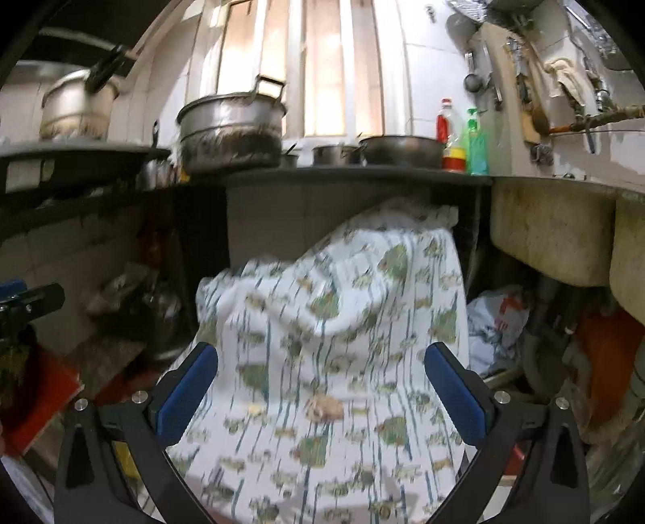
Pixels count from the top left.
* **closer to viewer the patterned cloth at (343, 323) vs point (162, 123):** The patterned cloth at (343, 323)
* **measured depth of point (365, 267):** 47.0 cm
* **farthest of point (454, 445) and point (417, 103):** Point (417, 103)
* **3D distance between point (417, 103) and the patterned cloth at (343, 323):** 74.5 cm
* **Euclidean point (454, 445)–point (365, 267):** 39.4 cm
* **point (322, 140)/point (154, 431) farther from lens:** Point (322, 140)
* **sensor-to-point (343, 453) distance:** 34.8 cm
